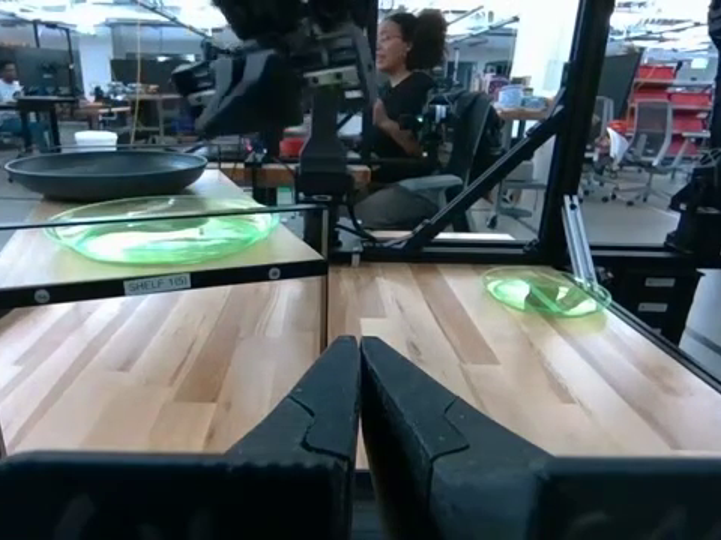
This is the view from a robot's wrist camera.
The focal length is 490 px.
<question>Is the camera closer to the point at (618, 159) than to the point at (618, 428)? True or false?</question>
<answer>false</answer>
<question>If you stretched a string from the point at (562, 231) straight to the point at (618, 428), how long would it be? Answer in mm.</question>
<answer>414 mm</answer>
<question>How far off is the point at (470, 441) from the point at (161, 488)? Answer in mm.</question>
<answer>41 mm</answer>
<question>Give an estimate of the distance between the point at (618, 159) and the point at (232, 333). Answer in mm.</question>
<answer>5185 mm</answer>
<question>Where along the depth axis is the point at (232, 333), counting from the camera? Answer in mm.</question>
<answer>517 mm</answer>
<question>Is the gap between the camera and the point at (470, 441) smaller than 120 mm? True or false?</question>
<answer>true</answer>
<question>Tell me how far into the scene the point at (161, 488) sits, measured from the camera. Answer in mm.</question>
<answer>33 mm</answer>
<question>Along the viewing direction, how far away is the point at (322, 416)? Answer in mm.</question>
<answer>67 mm</answer>
